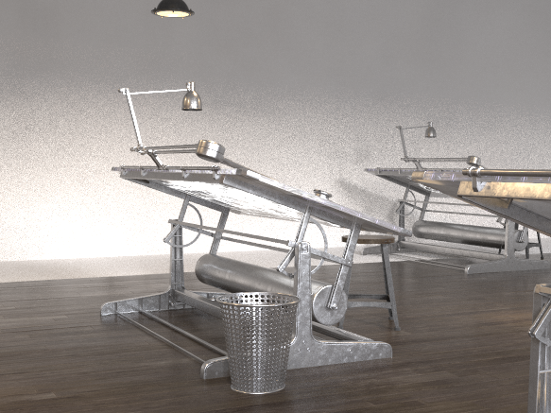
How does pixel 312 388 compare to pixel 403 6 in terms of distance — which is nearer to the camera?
pixel 312 388

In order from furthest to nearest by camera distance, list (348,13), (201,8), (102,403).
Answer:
1. (348,13)
2. (201,8)
3. (102,403)

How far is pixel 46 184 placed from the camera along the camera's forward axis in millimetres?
8255

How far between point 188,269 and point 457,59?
4.83 m

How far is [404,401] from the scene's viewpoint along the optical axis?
329cm

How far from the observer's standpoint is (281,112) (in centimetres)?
934

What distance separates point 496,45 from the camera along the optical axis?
1065cm

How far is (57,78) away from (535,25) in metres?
6.24

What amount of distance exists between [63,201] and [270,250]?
2.30m

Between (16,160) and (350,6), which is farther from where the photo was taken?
(350,6)

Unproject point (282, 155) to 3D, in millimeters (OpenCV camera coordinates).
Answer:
(75, -570, 9373)

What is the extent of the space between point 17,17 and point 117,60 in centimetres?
102

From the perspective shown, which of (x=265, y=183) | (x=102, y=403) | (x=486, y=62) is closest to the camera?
(x=102, y=403)

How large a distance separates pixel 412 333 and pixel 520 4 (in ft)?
24.2

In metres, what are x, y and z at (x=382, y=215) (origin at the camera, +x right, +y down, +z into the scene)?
(1.28, 0.10, 10.00)

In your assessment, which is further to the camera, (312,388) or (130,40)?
(130,40)

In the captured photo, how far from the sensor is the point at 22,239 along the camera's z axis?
322 inches

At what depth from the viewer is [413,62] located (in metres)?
10.1

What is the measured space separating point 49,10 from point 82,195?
1.81 metres

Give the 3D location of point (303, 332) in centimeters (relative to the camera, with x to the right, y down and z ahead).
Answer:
(13, 58, 382)

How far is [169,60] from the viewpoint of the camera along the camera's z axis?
28.7 ft

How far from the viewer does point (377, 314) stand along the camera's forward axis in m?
5.25

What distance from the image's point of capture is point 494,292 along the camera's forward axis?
6.20m
